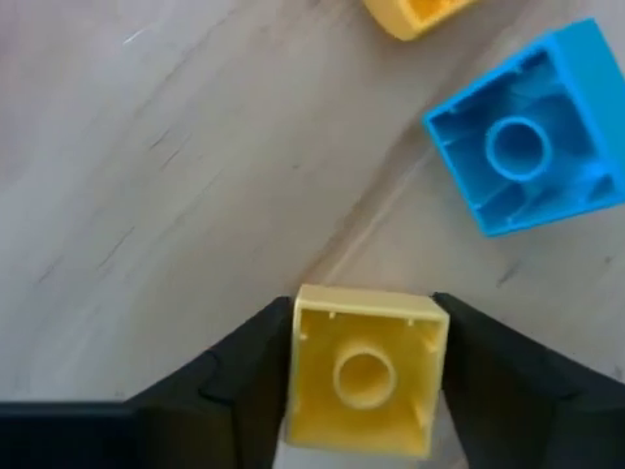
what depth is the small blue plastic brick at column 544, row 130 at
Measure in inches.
2.9 in

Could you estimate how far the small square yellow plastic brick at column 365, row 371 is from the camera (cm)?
9.3 cm

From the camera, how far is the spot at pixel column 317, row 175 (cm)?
10.1 cm

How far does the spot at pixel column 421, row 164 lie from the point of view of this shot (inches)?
3.9 in

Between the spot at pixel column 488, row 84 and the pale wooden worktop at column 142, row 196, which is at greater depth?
the pale wooden worktop at column 142, row 196

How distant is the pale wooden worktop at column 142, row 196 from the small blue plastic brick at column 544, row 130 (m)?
0.088 m

